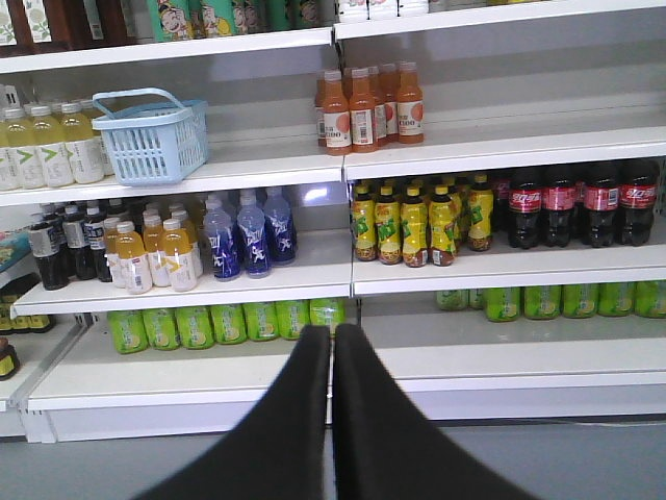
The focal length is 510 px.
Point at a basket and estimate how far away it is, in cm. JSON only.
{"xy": [150, 142], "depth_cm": 112.4}
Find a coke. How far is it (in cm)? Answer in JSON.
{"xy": [566, 206], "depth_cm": 131.0}
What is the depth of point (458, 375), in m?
1.307
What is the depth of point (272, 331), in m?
1.540
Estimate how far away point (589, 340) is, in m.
1.393
